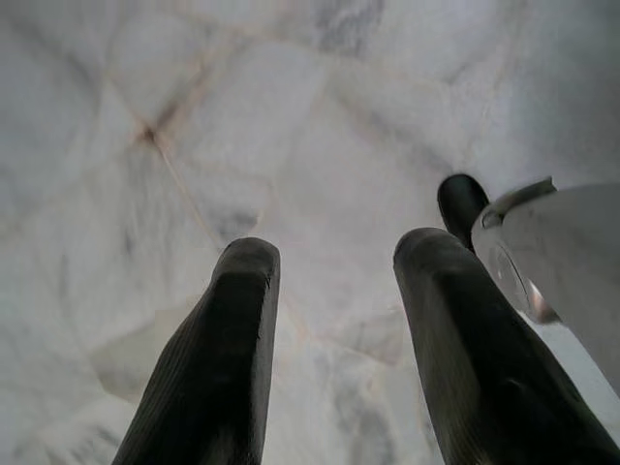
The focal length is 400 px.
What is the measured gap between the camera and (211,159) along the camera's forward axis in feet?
2.22

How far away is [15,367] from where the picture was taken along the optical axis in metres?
0.87

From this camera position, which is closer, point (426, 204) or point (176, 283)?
point (426, 204)

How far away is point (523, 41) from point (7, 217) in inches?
40.34

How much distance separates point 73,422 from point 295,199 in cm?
69.4

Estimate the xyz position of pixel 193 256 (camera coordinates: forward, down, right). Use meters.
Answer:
(0.702, 0.044, -0.213)

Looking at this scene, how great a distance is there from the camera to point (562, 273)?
206 mm

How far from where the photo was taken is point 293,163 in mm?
647

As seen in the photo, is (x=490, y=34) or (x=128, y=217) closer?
(x=490, y=34)

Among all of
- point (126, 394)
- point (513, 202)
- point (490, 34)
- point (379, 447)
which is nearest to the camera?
point (513, 202)

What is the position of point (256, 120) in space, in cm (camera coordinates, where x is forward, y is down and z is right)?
(64.9, -18.3, -9.3)

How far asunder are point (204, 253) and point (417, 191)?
1.232 feet

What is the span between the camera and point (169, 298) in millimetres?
728

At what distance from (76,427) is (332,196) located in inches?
29.32

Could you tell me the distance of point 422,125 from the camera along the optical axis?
23.47 inches

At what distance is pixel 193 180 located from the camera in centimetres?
68.8

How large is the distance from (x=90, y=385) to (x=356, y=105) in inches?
30.29

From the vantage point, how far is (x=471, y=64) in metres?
0.57

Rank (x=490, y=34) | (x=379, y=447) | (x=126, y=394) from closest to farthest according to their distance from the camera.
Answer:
1. (x=490, y=34)
2. (x=379, y=447)
3. (x=126, y=394)

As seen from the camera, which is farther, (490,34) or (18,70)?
(18,70)

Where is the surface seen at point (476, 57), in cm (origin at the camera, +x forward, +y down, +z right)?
(57.1, -25.4, 23.8)

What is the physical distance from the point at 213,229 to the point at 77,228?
312 mm

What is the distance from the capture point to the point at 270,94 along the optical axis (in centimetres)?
63.9
